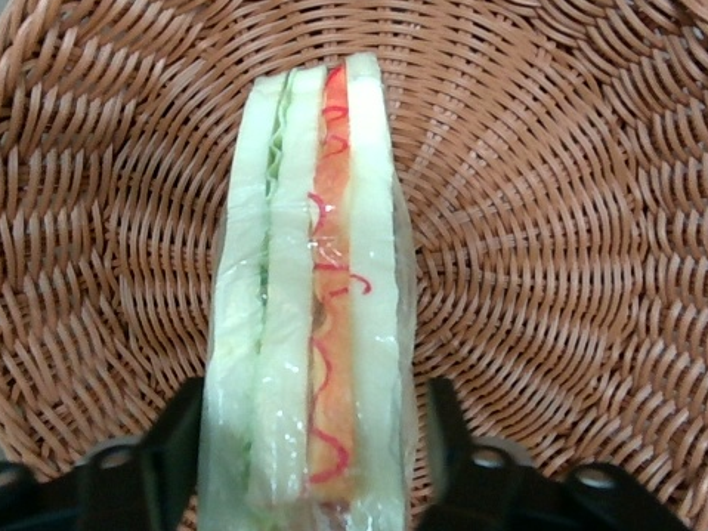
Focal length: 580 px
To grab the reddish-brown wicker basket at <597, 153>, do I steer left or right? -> right
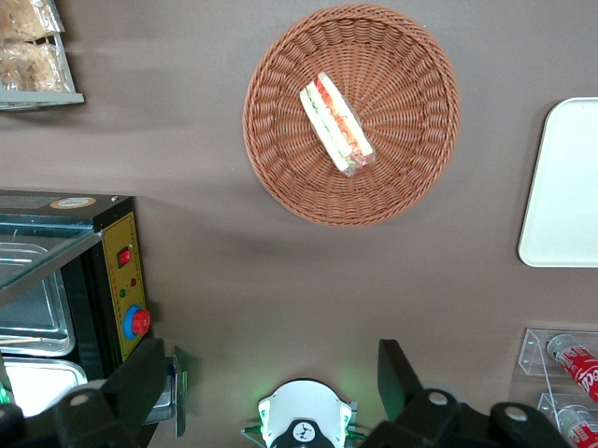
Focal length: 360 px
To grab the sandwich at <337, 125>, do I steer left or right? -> right
